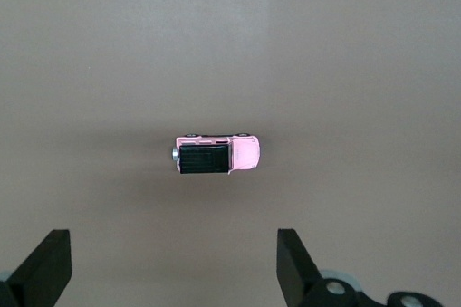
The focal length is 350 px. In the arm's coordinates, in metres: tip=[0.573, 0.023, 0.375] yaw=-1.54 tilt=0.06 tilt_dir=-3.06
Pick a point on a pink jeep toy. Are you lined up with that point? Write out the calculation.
Pink jeep toy: at (196, 154)
Going straight down, the gripper lands at: (189, 107)
Error right in the image ~ 0.010 m
Error up in the image ~ -0.060 m
Image right, in the arm's axes = (cos(yaw), sin(yaw)) = (cos(-1.54), sin(-1.54)) = (0.031, -1.000)
Image up, in the arm's axes = (-sin(yaw), cos(yaw)) = (1.000, 0.031)
Move = error right * image right + error up * image up = 0.010 * (0.031, -1.000) + (-0.060) * (1.000, 0.031) = (-0.060, -0.012) m
Goal = tip + move = (0.573, 0.023) + (-0.060, -0.012) = (0.513, 0.011) m
Distance to move = sqrt((-0.060)**2 + (-0.012)**2) = 0.061 m
Lined up (within 0.02 m)? 0.061 >= 0.02, so no
